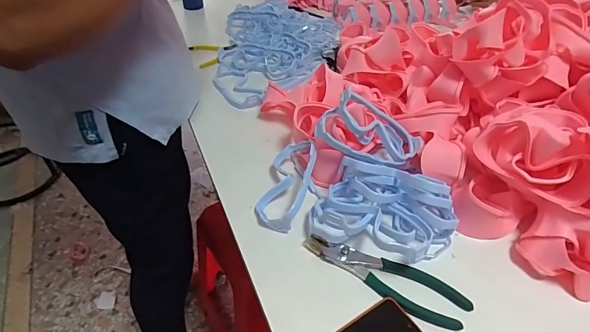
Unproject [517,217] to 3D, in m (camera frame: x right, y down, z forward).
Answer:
(0.315, 0.072, 0.510)

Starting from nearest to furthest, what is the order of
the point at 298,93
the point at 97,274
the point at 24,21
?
the point at 24,21 < the point at 298,93 < the point at 97,274

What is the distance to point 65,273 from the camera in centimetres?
128.3

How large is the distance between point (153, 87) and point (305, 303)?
16.00 inches

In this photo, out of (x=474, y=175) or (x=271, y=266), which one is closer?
(x=271, y=266)

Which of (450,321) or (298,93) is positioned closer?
(450,321)

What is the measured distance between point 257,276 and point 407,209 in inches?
8.58

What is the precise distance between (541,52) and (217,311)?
1084mm

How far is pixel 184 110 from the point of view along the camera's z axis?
67.4 cm

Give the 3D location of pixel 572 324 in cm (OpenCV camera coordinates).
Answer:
(32.1, 18.3, 41.7)

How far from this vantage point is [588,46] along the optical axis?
0.57 m

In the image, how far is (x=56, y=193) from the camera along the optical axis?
1.59 m

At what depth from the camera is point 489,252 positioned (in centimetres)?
48.5

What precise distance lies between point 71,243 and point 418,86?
1.39 m

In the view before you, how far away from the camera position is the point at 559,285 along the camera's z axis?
1.473ft

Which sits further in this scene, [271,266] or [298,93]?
[298,93]

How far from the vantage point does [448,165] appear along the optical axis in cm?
52.1

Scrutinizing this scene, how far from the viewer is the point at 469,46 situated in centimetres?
56.3

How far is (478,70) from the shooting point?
57.2cm

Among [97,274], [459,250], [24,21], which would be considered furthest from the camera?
[97,274]

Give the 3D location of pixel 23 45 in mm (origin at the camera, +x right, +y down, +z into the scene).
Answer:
(-290, -128, 385)

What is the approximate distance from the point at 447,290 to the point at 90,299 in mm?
1229

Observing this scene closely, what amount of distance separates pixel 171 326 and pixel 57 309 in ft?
1.84
